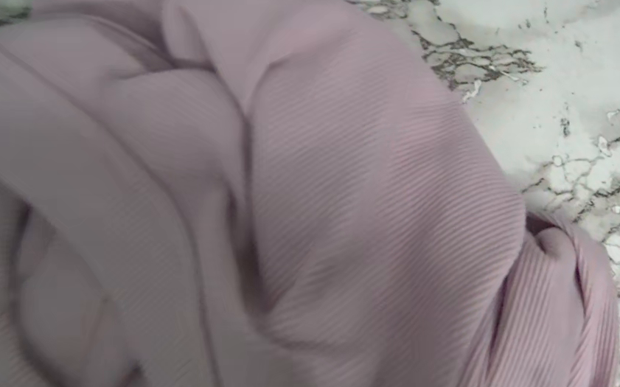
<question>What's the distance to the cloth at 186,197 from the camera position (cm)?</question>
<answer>~14.7 cm</answer>
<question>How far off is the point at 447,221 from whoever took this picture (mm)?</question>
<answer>~137 mm</answer>
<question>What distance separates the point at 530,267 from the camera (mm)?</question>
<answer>~134 mm</answer>
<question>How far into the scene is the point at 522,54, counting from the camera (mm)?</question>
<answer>~208 mm</answer>
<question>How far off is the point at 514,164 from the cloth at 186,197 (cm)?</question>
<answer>~13.0 cm</answer>
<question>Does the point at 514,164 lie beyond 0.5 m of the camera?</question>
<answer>no</answer>
